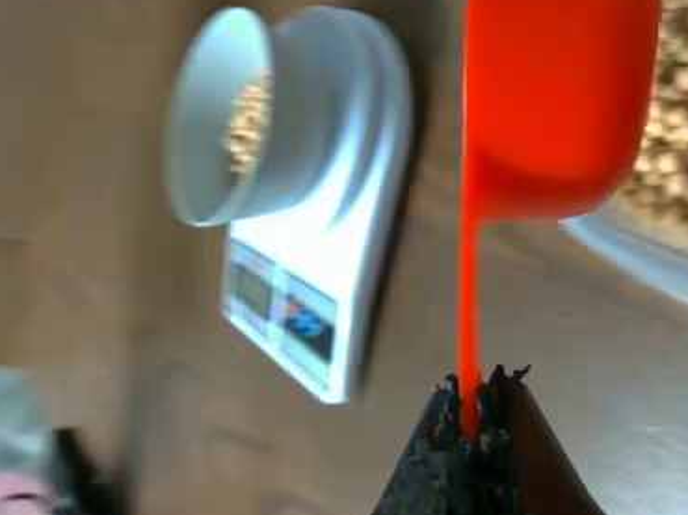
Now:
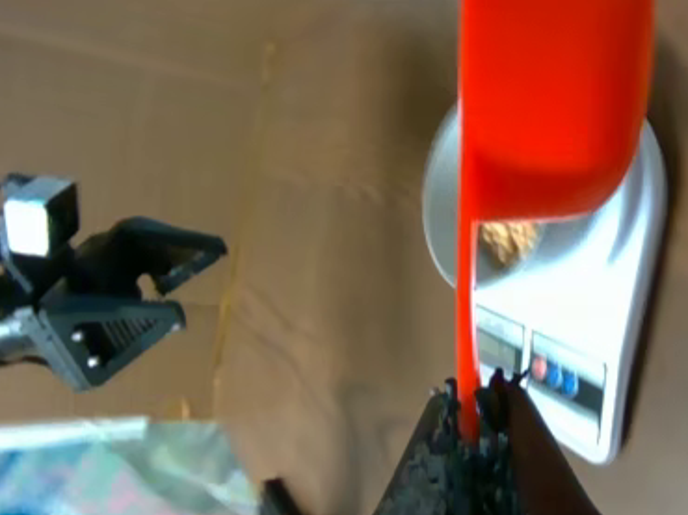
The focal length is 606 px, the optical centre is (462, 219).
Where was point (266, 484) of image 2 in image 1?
[58, 433]
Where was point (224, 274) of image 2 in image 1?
[27, 211]
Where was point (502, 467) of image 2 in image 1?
on the gripper
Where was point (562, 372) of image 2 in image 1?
[307, 315]
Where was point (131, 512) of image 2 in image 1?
out of view
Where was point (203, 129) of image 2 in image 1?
[2, 41]
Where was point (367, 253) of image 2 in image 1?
[163, 189]
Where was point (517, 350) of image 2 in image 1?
[274, 292]
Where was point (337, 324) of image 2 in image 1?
[132, 264]
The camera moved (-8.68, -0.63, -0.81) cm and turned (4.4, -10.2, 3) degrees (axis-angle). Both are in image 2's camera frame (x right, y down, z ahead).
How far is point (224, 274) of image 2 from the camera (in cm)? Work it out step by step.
Same point in image 1: (27, 211)
Lens distortion: small
Corrected for the turn = (27, 211) rotated by (-4.4, 10.2, -3) degrees = (174, 274)
Disparity in x = 174 - 224 = -50 px
Pixels from centre = 174 - 462 = -288 px
Depth = (focal length * move right - pixels from centre * move ahead) / disparity = (606 * (-8.68) - (-288) * (-0.81)) / (-50) = (-5260.08 - 233.28) / (-50) = -5493.36 / (-50) = 109.9 cm
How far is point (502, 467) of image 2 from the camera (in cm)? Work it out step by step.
Same point in image 1: it moves with the camera, so can't triangulate
Estimated depth: about 7.0 cm
